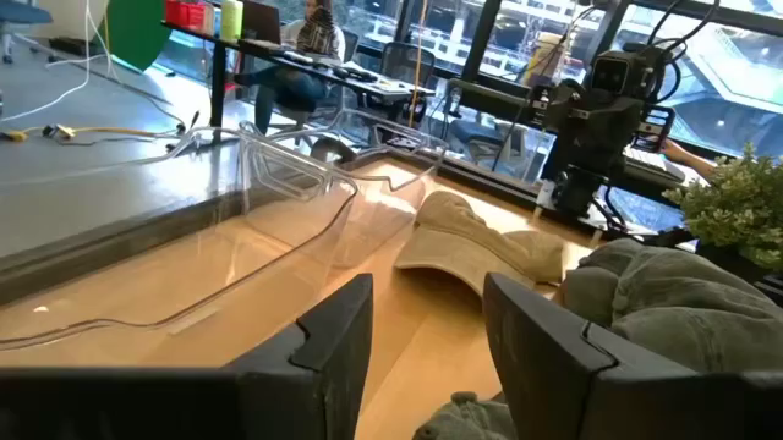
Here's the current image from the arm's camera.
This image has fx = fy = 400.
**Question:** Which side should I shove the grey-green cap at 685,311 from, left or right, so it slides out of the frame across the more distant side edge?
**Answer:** right

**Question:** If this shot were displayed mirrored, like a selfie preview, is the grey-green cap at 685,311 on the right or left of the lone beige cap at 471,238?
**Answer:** left

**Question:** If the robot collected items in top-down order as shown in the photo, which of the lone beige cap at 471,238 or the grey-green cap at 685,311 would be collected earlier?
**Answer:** the lone beige cap

